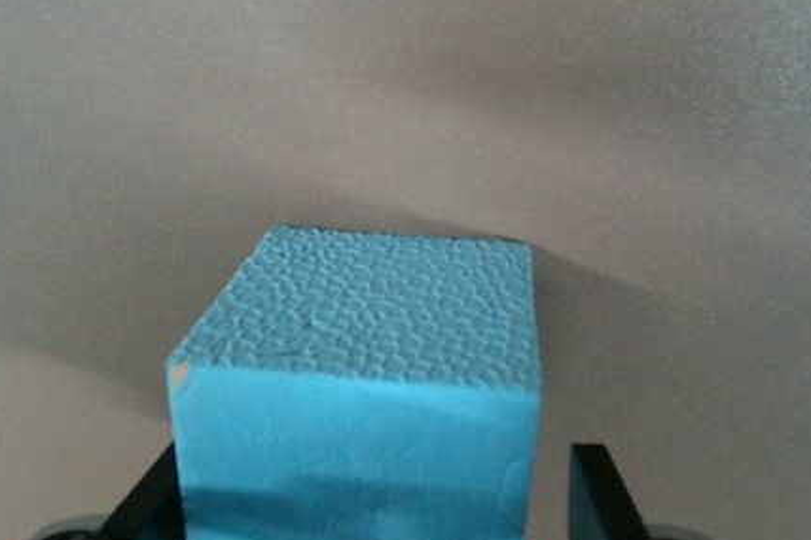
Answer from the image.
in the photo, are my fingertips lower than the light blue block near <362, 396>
Yes.
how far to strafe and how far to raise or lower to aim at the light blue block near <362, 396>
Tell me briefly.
I'd say 0.1 centimetres to the left and 3.8 centimetres up.
